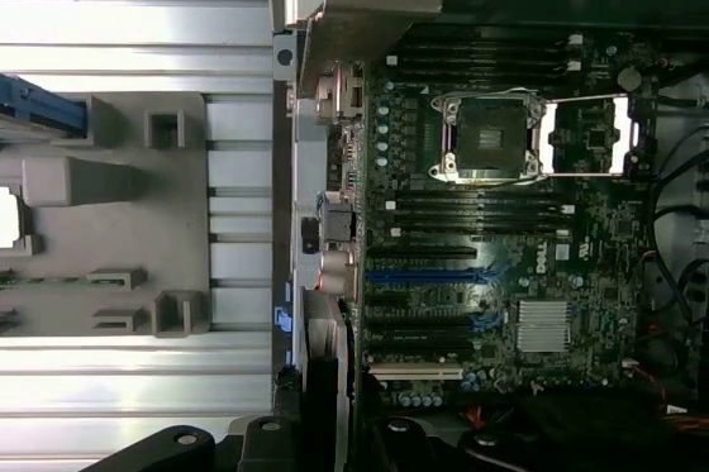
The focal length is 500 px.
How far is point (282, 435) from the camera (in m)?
0.101
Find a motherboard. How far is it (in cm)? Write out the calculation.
Location: (499, 151)
Opposite edges: (489, 391), (504, 32)
Apparent span = √((504 − 489)² + (391 − 32)²) = 359 px
Actual span ≈ 30.3 cm
Distance = focal length × actual span / apparent span = 500 × 30.3 / 359 = 42.2 cm
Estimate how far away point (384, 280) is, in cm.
42.1
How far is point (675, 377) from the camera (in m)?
0.426
